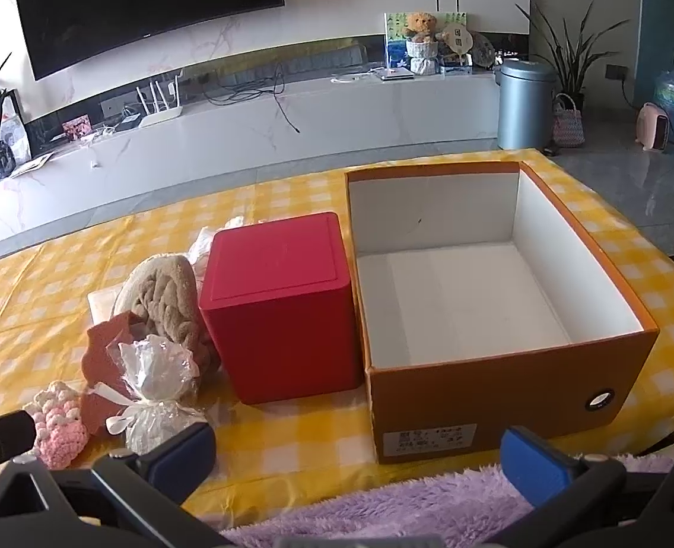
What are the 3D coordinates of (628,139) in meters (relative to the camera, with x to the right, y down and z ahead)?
(1.532, -0.770, 1.946)

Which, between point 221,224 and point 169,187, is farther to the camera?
point 169,187

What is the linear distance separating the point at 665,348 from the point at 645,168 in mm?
1775

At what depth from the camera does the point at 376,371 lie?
25.7 cm

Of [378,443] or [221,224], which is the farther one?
[221,224]

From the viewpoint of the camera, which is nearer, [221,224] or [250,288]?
[250,288]

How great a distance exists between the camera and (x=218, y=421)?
1.250ft

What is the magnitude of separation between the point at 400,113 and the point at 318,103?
0.357 m

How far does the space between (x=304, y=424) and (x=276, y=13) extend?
1911 millimetres

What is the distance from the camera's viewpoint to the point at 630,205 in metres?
1.416

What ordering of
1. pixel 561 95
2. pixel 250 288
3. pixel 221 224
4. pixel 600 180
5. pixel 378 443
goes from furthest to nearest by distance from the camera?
pixel 561 95 > pixel 600 180 > pixel 221 224 > pixel 250 288 > pixel 378 443

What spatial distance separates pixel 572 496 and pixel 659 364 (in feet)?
1.348

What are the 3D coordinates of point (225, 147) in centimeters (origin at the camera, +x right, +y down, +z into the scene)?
(-48.3, -55.2, 184.1)

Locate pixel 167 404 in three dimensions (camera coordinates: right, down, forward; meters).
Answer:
(-0.138, 0.101, 0.330)

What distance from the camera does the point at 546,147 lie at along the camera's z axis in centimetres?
177.0

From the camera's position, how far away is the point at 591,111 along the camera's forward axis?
7.053 feet

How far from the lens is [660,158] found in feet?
5.791

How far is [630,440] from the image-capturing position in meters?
0.327

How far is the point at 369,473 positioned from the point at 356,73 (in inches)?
75.14

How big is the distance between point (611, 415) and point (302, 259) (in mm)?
292

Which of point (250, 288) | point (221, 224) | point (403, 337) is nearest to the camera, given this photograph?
point (250, 288)

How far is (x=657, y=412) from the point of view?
32.6 cm

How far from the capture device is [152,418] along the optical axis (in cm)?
32.1
